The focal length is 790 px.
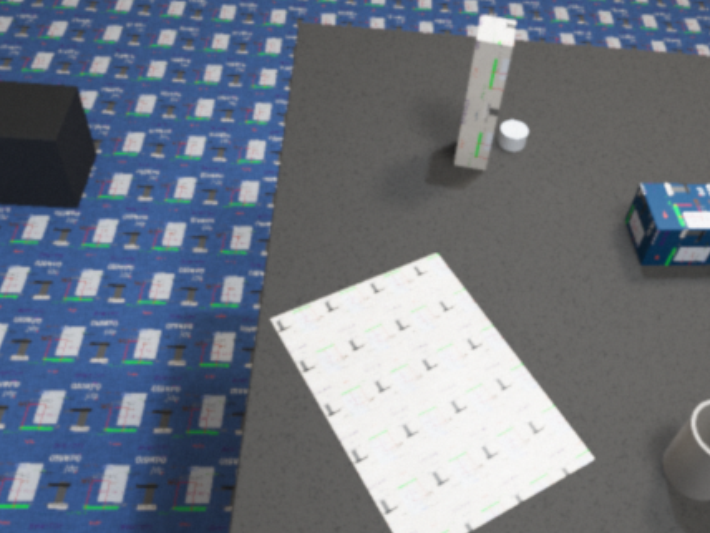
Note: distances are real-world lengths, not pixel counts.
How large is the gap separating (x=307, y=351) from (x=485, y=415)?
19.5cm

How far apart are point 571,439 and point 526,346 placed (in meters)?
0.115

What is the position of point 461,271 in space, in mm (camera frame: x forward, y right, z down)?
(903, 125, 6)

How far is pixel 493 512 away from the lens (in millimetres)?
718

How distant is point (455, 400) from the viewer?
0.793 metres

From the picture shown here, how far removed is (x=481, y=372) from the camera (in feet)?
2.674

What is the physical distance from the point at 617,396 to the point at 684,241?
0.215 meters

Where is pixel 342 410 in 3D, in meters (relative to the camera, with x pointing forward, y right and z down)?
(0.782, -0.011, 0.143)

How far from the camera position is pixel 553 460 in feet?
2.469

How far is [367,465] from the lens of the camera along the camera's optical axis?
74.5 cm

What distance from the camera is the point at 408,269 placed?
2.956ft

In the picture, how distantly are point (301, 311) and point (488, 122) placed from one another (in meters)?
0.330

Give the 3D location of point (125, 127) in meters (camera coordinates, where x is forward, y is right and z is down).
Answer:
(2.295, -0.642, -0.393)

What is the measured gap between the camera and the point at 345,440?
0.761 m

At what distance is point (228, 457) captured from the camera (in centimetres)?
165.9

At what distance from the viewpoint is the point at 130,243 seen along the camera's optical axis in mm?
2021
